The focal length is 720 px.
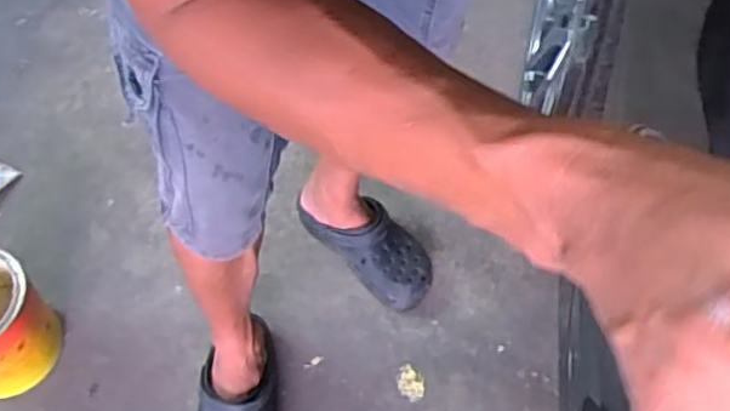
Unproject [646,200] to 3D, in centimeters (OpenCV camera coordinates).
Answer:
(8.8, -0.2, 22.5)

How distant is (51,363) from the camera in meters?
1.028

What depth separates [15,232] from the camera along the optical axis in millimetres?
1181

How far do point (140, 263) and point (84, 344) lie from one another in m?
0.154

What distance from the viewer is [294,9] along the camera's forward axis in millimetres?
321

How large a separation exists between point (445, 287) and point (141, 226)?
50.8 cm

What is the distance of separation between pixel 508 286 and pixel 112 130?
2.570ft

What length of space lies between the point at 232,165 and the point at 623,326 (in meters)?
0.448

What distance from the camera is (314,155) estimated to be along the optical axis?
1.222 meters

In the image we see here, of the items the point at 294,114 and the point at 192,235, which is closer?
the point at 294,114

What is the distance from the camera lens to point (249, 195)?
661 millimetres

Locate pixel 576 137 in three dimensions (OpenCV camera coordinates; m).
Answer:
(0.074, -0.024, 0.253)

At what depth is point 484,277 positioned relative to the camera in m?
1.166

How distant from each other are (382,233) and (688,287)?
3.065 feet

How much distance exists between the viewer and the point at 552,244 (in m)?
0.263

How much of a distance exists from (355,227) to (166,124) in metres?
0.548

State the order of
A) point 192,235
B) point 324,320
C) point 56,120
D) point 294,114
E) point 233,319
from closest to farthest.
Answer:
point 294,114, point 192,235, point 233,319, point 324,320, point 56,120

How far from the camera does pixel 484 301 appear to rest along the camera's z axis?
1139 mm

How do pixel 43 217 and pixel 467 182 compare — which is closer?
pixel 467 182

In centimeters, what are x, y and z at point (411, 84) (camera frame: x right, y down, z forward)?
(1.9, -4.9, 29.1)

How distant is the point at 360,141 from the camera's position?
303mm

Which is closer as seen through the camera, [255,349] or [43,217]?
[255,349]

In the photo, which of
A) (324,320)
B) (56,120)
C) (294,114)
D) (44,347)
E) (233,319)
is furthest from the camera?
(56,120)
